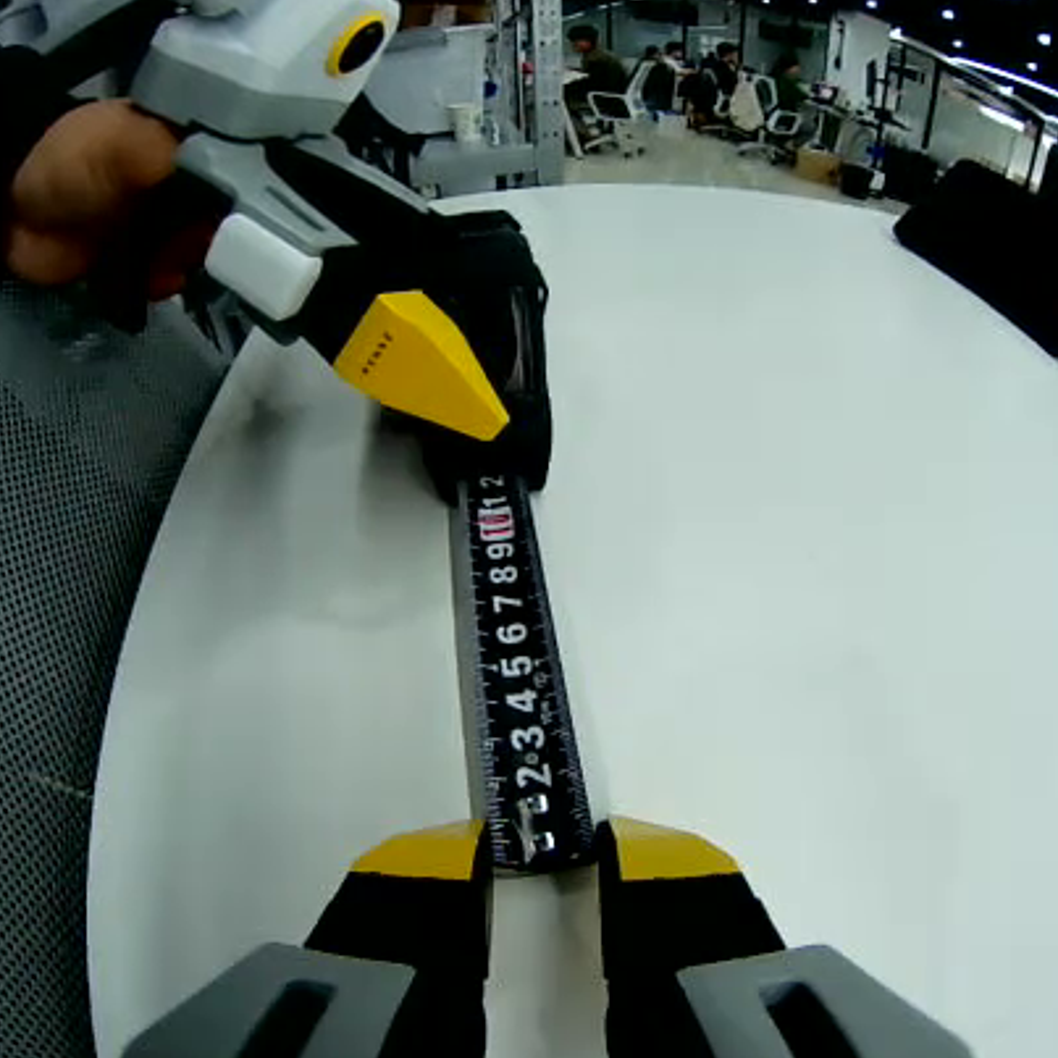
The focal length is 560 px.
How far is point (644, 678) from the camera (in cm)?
14.9
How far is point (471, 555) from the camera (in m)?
0.162
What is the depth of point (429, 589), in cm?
17.1
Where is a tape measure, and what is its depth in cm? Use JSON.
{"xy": [521, 736], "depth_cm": 12.8}
